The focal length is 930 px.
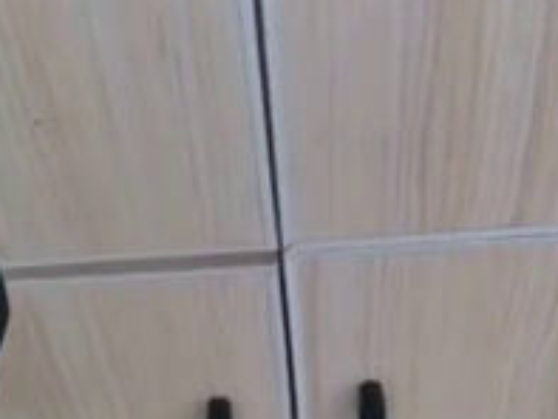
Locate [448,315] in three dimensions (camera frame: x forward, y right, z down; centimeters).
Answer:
(42.9, 8.0, 5.1)

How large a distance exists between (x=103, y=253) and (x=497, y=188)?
0.164m

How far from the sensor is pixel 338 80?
329mm

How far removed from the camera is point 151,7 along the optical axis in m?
0.305

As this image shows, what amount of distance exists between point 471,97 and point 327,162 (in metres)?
0.059

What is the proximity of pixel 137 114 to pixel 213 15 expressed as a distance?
0.050 metres

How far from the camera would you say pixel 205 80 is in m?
0.326

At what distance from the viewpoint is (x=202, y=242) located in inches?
15.11

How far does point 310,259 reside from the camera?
39.4 centimetres

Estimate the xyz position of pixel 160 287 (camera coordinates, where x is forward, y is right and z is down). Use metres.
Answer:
(0.404, -0.052, 0.035)

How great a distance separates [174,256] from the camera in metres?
0.389

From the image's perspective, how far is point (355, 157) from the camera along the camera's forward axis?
0.355m

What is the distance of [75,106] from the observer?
33.2 centimetres

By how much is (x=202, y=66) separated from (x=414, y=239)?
0.405 feet

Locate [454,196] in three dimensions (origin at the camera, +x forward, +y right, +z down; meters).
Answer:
(0.373, 0.071, -0.004)

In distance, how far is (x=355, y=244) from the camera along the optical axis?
0.390 m

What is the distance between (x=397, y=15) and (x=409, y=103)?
37 millimetres
